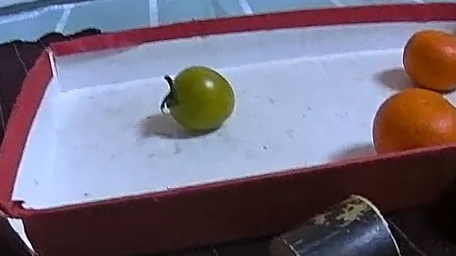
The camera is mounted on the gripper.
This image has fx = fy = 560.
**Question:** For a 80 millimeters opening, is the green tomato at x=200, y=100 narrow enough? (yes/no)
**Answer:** yes

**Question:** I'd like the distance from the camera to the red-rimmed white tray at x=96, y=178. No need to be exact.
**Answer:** It's 273 millimeters away.

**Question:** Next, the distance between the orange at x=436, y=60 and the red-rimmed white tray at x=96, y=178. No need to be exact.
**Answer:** Roughly 208 millimeters in a straight line.

